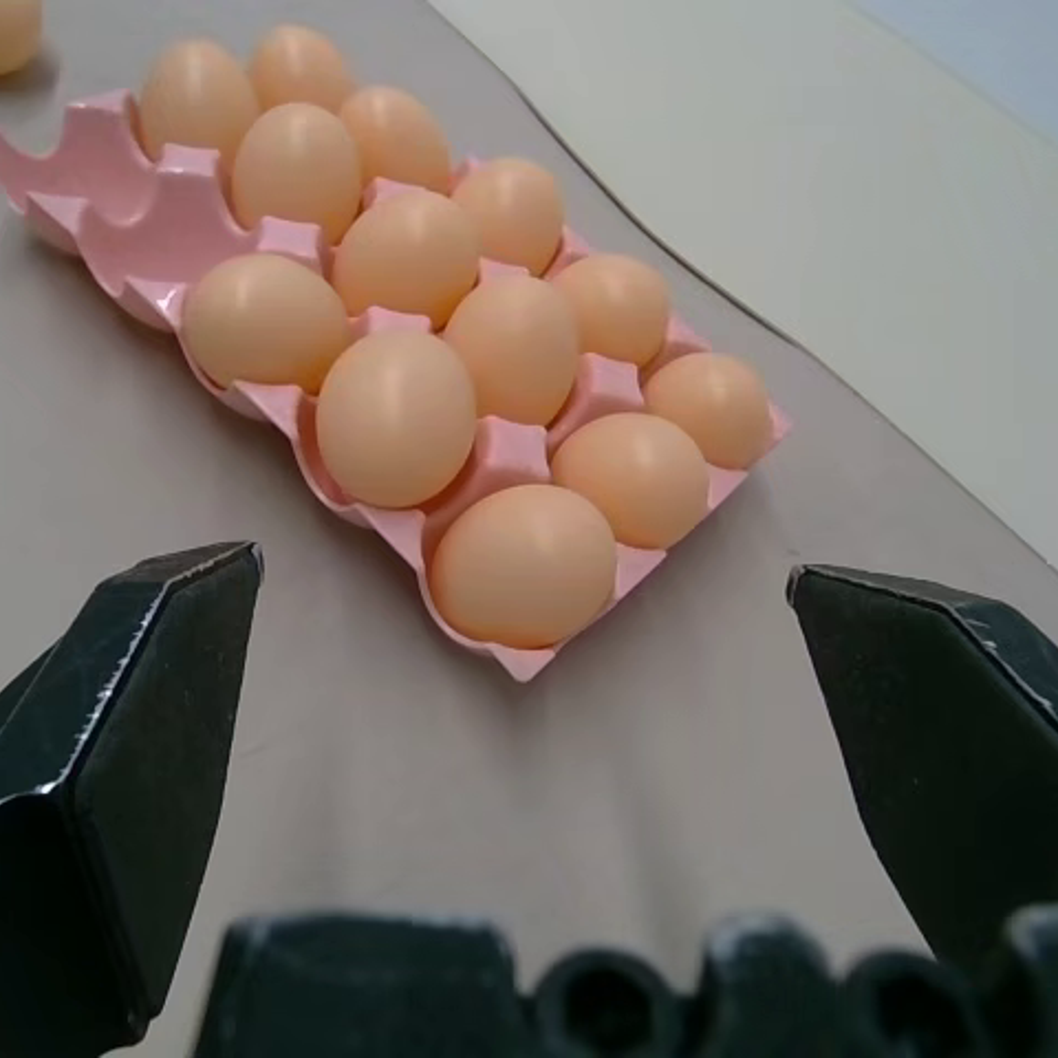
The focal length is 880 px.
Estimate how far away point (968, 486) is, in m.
0.320
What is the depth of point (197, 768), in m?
0.078
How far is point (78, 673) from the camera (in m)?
0.064
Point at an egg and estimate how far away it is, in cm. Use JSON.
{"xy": [523, 563], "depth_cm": 20.0}
